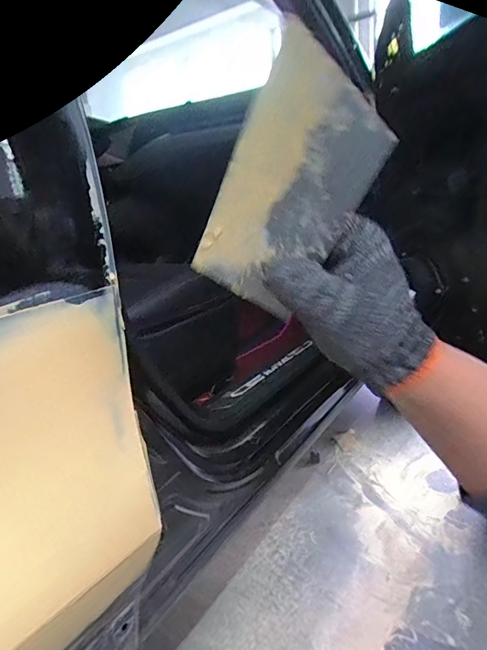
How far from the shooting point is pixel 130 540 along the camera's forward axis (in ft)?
1.345

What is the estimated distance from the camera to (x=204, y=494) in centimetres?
65.0

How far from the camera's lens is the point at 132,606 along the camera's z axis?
0.467 meters

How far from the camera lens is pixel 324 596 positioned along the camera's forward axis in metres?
0.954

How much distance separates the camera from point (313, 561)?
1.044m

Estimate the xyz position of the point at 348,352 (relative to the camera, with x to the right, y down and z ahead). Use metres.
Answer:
(0.061, 0.016, 0.253)

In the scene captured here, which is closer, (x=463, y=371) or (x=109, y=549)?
(x=463, y=371)

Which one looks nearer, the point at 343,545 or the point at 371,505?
the point at 343,545

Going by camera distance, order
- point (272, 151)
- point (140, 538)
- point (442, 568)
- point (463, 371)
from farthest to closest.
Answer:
point (442, 568)
point (140, 538)
point (463, 371)
point (272, 151)

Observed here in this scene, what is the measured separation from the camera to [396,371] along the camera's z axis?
25.7 cm

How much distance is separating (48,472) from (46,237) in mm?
194

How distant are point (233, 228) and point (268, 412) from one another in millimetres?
633

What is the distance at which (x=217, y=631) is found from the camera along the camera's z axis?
900 millimetres

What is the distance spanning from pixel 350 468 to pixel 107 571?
1.112m

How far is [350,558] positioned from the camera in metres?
1.048

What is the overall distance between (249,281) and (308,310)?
5.8 centimetres

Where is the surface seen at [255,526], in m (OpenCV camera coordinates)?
(0.033, 0.543, 1.170)

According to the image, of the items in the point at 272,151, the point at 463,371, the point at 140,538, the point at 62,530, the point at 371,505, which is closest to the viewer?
the point at 272,151

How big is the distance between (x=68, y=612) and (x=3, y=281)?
0.973 ft

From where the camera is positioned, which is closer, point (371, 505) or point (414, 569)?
point (414, 569)

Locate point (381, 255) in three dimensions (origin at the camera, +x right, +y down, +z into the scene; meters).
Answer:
(0.080, -0.040, 0.251)

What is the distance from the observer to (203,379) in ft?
3.676

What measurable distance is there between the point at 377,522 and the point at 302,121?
1161mm
